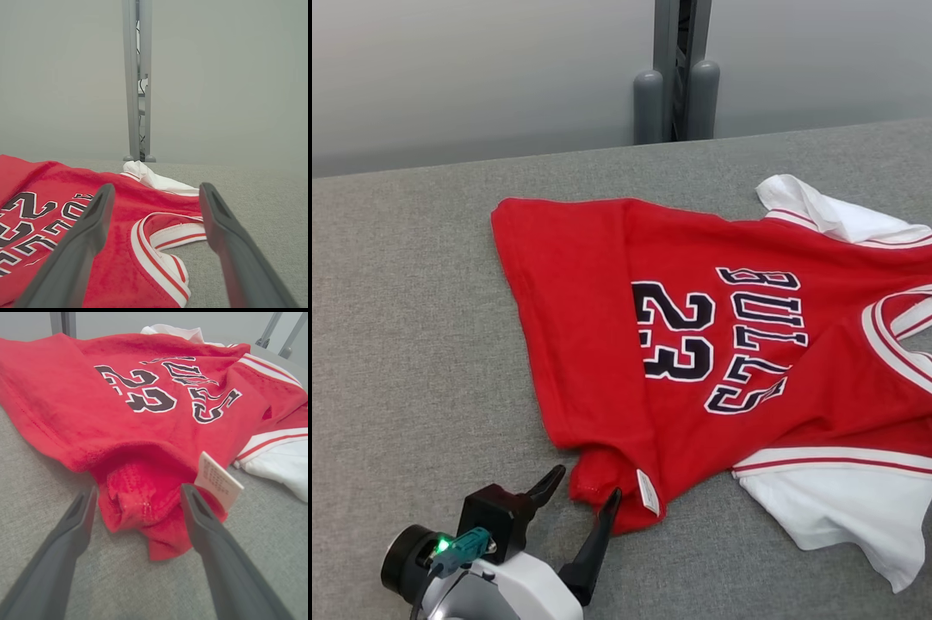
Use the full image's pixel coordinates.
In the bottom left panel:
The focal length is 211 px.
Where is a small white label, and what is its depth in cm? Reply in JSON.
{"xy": [219, 481], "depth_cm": 10.3}
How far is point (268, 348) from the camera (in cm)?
107.8
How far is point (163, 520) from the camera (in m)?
0.114
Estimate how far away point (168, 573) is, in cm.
12.0
